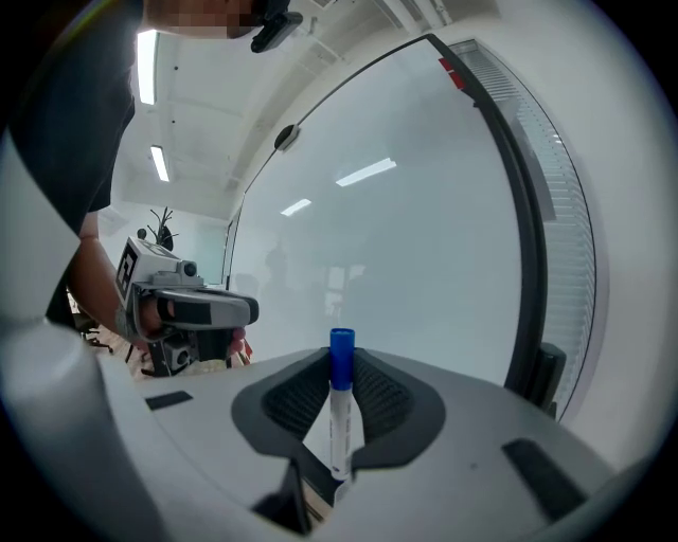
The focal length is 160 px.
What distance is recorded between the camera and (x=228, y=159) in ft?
8.222

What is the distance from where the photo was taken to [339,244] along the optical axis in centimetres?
23.3

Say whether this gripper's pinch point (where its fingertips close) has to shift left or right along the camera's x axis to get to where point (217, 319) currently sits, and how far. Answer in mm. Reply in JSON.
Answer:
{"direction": "left", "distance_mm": 97}

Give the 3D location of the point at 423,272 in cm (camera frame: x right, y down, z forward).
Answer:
(8.0, 0.2, 14.6)

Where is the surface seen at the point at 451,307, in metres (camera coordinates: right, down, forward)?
(0.098, 0.033, 0.123)

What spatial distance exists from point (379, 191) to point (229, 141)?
3598mm

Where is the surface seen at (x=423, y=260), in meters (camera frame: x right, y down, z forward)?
(0.081, -0.010, 0.147)

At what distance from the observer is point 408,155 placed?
165 millimetres

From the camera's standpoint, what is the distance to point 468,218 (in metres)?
0.118

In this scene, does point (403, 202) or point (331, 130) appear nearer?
point (403, 202)

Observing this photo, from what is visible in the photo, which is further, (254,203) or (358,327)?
(254,203)

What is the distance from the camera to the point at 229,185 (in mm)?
3380

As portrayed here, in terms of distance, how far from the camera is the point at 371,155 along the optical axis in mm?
207

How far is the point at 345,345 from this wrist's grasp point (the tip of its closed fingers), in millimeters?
11

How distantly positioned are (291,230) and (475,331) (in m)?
0.358

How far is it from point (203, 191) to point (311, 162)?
4.876 metres

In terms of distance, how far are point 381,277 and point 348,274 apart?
0.170 ft

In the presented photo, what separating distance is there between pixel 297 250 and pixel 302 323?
14.5 centimetres

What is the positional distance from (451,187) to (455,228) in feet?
0.142

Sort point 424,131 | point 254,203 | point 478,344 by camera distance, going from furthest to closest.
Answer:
point 254,203 → point 424,131 → point 478,344

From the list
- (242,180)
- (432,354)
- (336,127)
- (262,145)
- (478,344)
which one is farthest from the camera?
(242,180)

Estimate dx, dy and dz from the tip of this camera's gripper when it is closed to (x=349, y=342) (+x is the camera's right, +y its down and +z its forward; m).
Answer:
(0.013, -0.001, 0.003)

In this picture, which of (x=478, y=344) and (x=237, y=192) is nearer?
(x=478, y=344)

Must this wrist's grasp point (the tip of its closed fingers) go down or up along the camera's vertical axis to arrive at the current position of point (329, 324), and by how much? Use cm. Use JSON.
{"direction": "down", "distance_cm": 2.6}

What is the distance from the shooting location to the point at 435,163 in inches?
5.55

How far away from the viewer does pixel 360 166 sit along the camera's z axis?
0.720 feet

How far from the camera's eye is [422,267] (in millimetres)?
147
